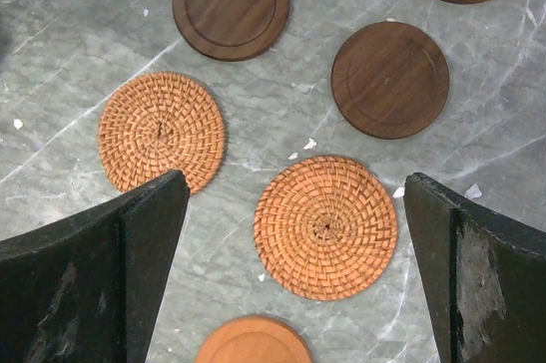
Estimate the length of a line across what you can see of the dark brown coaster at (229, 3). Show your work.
True size ≈ 8.9 cm
Edges: (173, 3), (288, 3)
Apparent size = 288 − 173 = 115 px
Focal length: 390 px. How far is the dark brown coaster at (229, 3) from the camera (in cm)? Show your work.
Distance from the camera = focal length × true size ÷ apparent size = 390 × 8.9 ÷ 115 = 30.2 cm
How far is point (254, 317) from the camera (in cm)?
29.2
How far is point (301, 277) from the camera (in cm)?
29.2
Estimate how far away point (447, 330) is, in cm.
10.4
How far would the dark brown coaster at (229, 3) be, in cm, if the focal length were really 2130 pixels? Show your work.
Distance from the camera = focal length × true size ÷ apparent size = 2130 × 8.9 ÷ 115 = 164.8 cm
